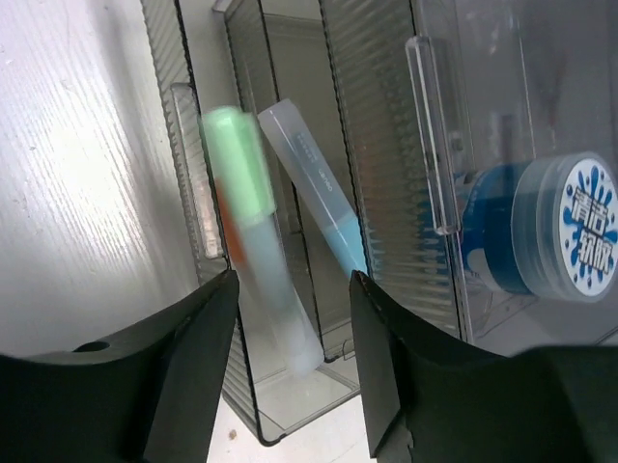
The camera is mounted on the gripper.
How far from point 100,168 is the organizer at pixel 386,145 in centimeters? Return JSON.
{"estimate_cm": 16.6}
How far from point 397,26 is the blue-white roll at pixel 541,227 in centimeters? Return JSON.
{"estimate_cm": 9.6}
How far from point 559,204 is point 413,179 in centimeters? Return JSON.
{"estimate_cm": 5.6}
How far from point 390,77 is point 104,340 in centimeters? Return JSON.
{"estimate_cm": 13.5}
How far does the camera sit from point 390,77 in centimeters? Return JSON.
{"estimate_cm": 15.1}
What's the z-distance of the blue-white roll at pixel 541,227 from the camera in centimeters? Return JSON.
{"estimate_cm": 14.8}
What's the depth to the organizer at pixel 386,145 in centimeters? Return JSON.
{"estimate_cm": 16.1}
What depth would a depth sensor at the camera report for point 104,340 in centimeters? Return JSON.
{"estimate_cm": 8.2}
